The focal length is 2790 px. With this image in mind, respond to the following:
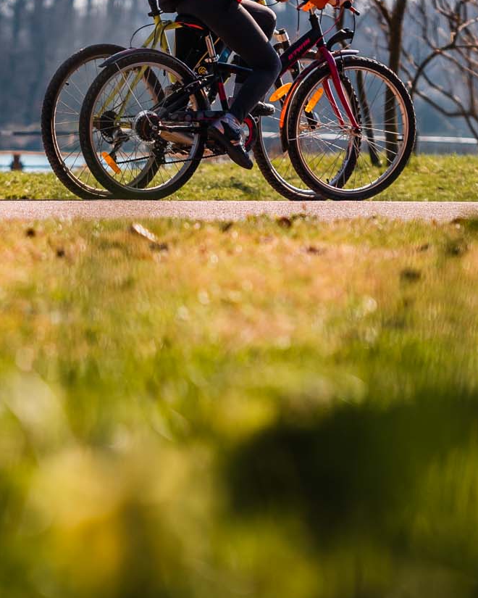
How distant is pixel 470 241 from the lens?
9.48 metres

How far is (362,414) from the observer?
4.04m

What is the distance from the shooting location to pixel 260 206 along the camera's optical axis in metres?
13.7

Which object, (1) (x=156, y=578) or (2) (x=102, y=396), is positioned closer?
(1) (x=156, y=578)

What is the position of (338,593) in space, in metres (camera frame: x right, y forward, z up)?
(0.09, 2.57, -0.27)

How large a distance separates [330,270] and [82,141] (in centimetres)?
609

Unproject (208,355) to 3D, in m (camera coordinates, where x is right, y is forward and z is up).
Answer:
(-0.06, 5.23, -0.11)

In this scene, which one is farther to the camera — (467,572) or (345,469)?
(345,469)

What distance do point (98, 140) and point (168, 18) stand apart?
212 centimetres

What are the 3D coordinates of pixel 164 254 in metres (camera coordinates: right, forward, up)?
(-0.23, 8.57, 0.14)

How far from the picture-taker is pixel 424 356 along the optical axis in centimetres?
509

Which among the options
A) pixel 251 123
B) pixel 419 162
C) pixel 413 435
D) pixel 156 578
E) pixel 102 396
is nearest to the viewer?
pixel 156 578

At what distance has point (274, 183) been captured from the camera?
14.7m

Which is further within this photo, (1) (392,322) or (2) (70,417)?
(1) (392,322)

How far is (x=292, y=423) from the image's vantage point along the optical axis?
154 inches

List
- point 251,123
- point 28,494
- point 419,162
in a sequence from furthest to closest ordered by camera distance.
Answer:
point 419,162
point 251,123
point 28,494

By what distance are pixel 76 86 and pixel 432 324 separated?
9220mm

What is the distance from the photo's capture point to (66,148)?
15.2 metres

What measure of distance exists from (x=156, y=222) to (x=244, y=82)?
3.49 meters

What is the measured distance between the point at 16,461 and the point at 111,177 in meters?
10.8

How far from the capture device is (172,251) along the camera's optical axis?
28.5 feet

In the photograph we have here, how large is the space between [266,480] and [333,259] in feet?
16.7

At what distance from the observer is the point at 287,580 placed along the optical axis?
2.67m
